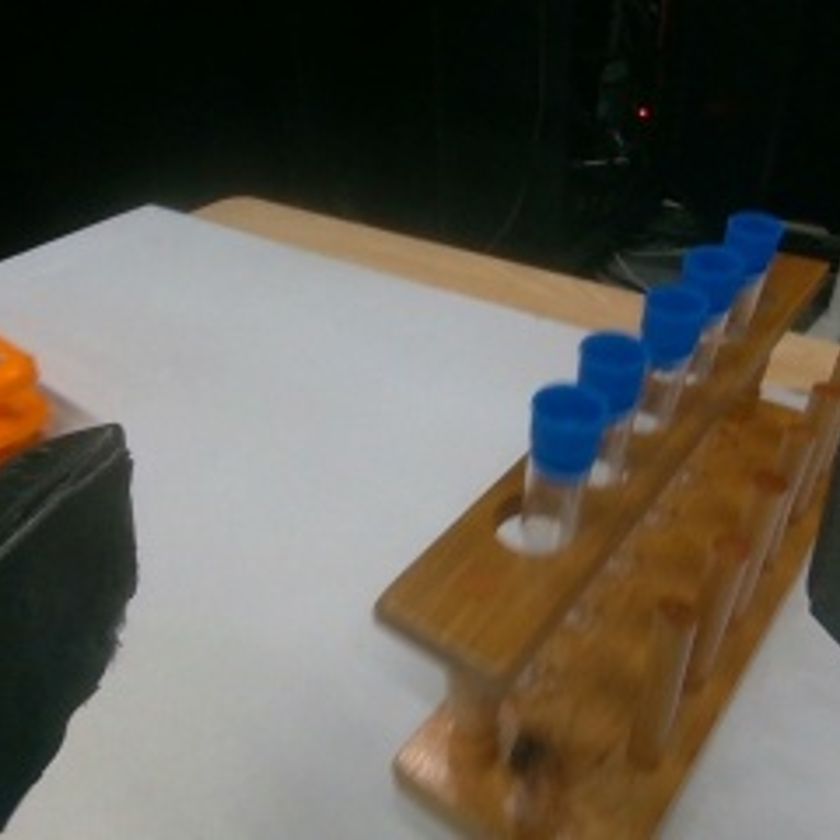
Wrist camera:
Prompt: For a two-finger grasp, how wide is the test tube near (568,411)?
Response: 1.3 cm

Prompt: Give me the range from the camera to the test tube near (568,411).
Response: Close to 17.1 cm.

